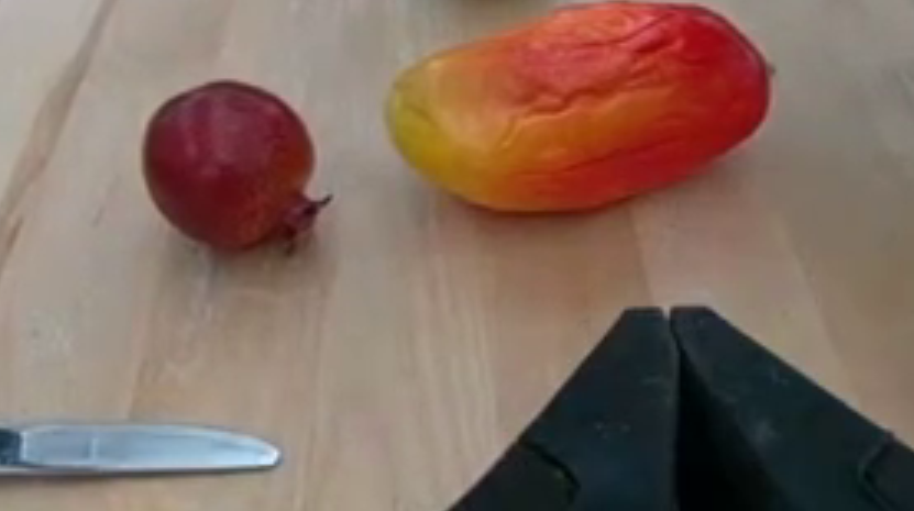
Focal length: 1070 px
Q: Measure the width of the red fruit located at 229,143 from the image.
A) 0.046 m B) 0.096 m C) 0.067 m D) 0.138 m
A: A) 0.046 m
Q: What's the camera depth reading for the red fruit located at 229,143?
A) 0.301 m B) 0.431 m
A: A) 0.301 m
